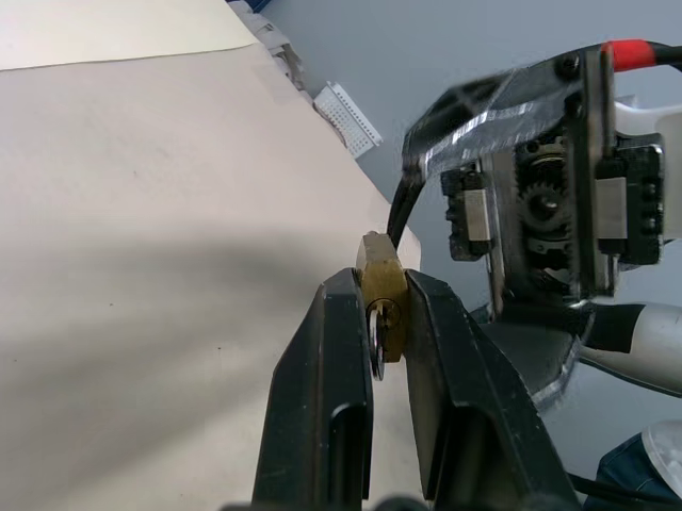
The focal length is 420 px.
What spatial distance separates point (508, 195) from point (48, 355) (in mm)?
176

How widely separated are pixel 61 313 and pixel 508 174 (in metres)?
0.178

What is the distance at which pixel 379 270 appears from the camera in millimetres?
94

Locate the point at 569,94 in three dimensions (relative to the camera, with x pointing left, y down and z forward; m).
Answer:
(-0.065, -0.046, 0.117)

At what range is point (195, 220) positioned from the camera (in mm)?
269

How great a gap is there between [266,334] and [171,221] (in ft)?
0.297

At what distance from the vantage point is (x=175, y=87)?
341 mm

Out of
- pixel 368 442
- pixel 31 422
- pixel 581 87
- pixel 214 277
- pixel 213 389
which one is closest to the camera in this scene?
pixel 368 442

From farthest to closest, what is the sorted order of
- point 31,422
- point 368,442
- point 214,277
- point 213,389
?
point 214,277 → point 213,389 → point 31,422 → point 368,442

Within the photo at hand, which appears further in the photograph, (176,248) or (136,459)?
(176,248)

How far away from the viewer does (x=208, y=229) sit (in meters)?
0.275

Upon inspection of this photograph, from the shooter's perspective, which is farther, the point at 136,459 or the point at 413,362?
the point at 136,459

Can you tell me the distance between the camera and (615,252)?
126 mm

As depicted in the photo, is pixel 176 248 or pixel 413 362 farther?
pixel 176 248

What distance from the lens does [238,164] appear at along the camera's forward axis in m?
0.354

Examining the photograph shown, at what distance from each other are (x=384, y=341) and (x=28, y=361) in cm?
13.7

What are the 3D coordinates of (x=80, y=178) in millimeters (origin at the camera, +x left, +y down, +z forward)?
(134, -41, 213)

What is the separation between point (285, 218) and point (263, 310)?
0.115m

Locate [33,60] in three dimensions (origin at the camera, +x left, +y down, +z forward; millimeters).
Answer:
(171, -110, 230)

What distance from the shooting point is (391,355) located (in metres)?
0.093

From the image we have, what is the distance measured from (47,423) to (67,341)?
0.108 ft

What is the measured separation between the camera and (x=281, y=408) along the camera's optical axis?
6.1 centimetres

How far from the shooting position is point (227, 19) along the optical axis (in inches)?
21.23
